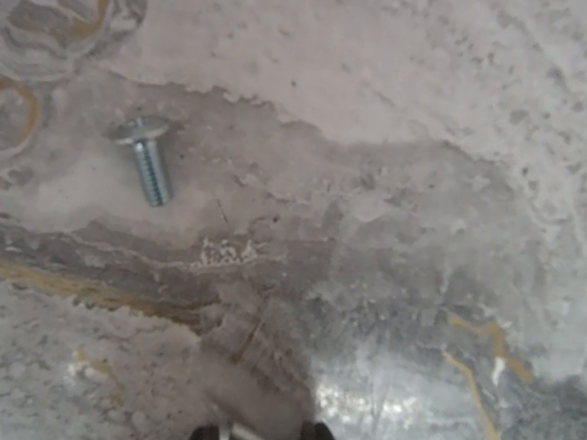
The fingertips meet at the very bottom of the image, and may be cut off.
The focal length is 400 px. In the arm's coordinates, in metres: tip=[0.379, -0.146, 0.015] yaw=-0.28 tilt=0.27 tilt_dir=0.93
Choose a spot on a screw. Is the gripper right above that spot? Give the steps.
Screw: at (141, 131)
Where the gripper would land: (259, 433)
Gap right in the image: about -0.023 m
Gap up in the image: about 0.067 m
Image right, in the arm's axes = (cos(yaw), sin(yaw)) = (cos(-0.28), sin(-0.28)) = (0.961, -0.276)
Image up, in the arm's axes = (-sin(yaw), cos(yaw)) = (0.276, 0.961)
Move = gap right * image right + gap up * image up = -0.023 * (0.961, -0.276) + 0.067 * (0.276, 0.961) = (-0.004, 0.071) m
New position = tip + move = (0.379, -0.146) + (-0.004, 0.071) = (0.375, -0.075) m
Length of the move = sqrt((-0.004)^2 + 0.071^2) = 0.071 m
Lined up (within 0.02 m)? 0.071 >= 0.02, so no
